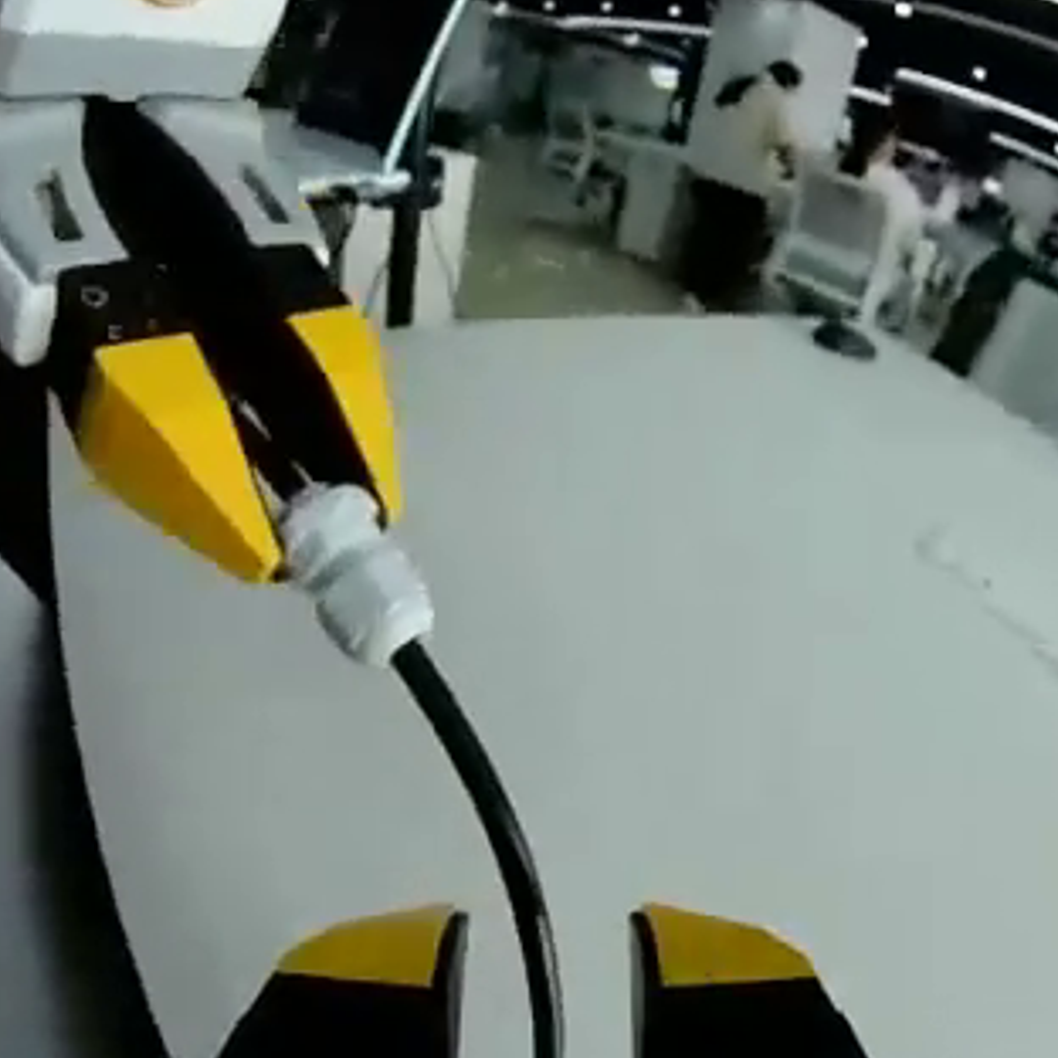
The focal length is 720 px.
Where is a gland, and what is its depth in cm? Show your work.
Pixel: (354, 571)
Edge pixels: (310, 599), (398, 543)
Apparent span = √((398 − 310)² + (599 − 543)²) = 104 px
Real span ≈ 1.8 cm
Depth = focal length × real span ÷ apparent span = 720 × 1.8 ÷ 104 = 12.5 cm
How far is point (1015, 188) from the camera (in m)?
3.49
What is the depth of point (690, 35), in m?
4.38
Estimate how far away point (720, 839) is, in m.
0.28
